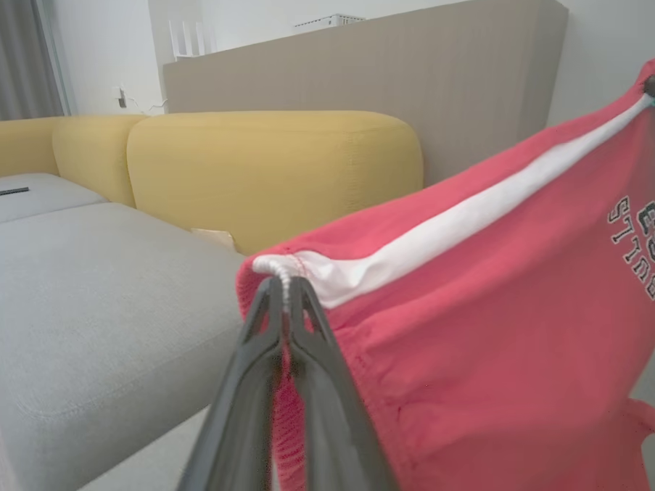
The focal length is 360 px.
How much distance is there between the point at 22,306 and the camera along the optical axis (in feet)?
2.019

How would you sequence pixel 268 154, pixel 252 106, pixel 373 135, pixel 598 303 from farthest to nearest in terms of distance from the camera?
pixel 252 106 > pixel 268 154 > pixel 373 135 > pixel 598 303

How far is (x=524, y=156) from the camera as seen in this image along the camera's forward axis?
191 mm

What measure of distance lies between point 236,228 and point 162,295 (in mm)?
348

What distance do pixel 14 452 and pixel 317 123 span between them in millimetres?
778

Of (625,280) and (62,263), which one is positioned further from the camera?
(62,263)

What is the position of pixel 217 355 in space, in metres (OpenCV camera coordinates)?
(-0.190, 0.191, 0.589)

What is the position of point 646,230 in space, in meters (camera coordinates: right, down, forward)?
(0.189, -0.009, 0.227)

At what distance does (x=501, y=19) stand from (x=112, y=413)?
99.0cm

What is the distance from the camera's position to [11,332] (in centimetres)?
55.7

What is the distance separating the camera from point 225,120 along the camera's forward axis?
99.0 cm

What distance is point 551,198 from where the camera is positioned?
19.7cm

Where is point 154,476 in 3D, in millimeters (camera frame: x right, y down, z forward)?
(-170, 228, 319)

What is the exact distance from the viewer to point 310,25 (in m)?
1.101

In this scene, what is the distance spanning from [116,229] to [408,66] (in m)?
0.916

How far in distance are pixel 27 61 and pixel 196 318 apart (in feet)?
11.014

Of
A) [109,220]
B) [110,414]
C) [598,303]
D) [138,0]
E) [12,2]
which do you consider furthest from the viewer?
[12,2]

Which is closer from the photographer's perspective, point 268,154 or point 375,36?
point 268,154

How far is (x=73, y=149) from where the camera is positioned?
1.776 m

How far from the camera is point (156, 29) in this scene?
1531mm

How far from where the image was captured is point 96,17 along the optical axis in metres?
1.875

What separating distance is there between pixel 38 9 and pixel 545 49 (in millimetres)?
3568

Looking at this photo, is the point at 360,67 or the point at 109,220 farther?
the point at 109,220
